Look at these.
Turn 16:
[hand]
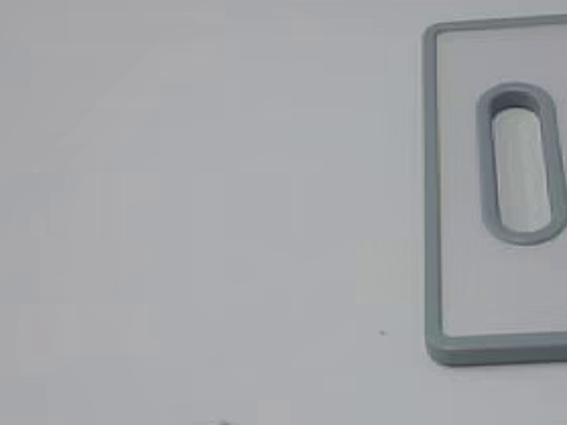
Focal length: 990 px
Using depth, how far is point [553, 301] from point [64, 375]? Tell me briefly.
I get 0.213 metres.

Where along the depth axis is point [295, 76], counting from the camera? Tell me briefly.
Point [295, 76] sits about 0.560 metres away.

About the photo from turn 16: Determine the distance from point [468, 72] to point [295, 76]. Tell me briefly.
I'd say 0.097 metres.

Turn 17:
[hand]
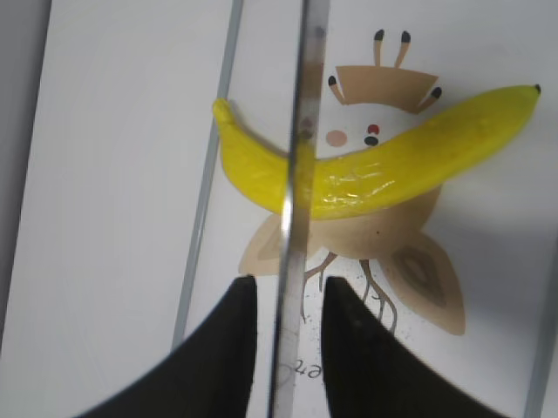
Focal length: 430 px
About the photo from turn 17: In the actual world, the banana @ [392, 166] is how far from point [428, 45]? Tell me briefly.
Around 0.084 metres, point to point.

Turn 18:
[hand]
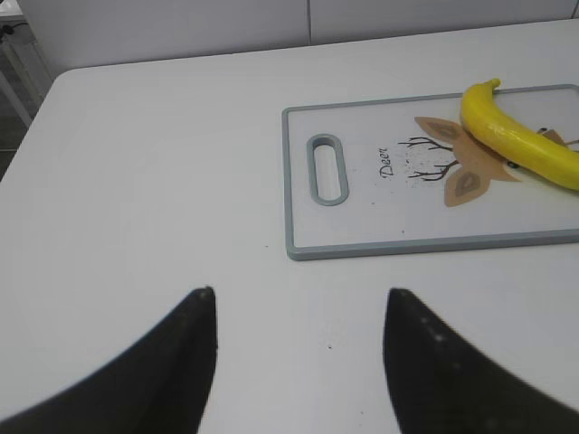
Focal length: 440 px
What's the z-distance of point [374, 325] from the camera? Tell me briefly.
0.366 metres from the camera.

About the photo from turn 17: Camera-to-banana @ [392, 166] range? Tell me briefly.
The depth is 0.226 metres.

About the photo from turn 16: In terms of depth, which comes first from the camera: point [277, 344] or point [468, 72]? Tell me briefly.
Point [277, 344] is the nearer one.

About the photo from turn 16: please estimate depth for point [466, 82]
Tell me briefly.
0.525 metres from the camera.

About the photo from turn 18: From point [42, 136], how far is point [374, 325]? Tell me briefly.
Just about 0.474 metres.

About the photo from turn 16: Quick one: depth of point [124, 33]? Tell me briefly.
Looks like 0.616 metres.

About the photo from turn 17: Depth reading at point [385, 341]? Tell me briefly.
The camera is 0.085 metres from point [385, 341].

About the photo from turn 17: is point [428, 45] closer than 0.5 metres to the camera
yep

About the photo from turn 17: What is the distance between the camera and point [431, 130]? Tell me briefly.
Looks like 0.221 metres.

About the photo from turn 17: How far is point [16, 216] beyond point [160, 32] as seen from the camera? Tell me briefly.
That's about 0.048 metres.

